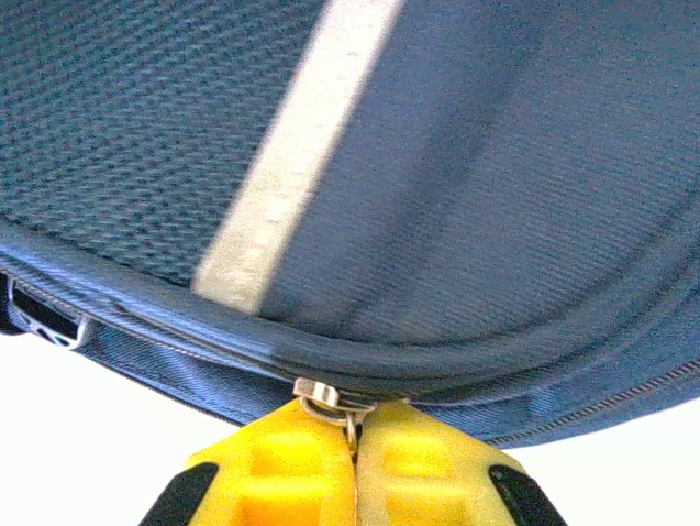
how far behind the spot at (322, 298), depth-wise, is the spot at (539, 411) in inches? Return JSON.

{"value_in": 1.4}

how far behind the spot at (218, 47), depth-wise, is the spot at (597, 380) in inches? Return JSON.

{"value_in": 0.9}

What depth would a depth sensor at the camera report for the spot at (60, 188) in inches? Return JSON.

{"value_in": 3.4}

